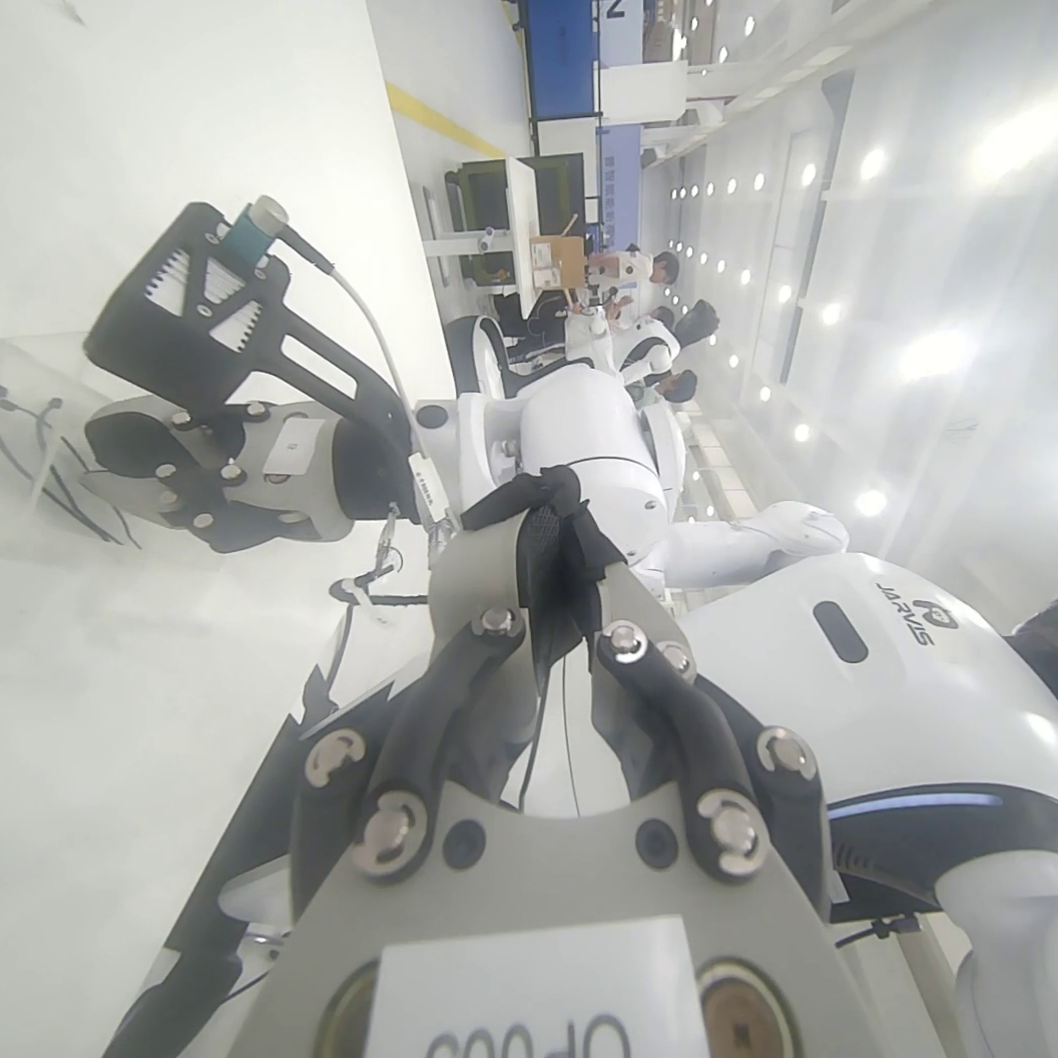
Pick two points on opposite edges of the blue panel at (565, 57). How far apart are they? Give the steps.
Actual size: about 61.9 cm
Edges: (531, 60), (594, 55)
Size in pixels = sqrt((594 - 531)^2 + (60 - 55)^2) = 63 px
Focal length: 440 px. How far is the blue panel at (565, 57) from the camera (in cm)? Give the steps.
Distance from the camera = focal length * actual size / size in pixels = 440 * 61.9 / 63 = 432.3 cm
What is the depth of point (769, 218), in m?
5.59
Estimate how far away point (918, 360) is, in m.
4.06
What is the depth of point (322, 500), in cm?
21.9
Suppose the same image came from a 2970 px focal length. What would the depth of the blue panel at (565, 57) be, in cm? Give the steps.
Distance from the camera = focal length * actual size / size in pixels = 2970 * 61.9 / 63 = 2918.1 cm
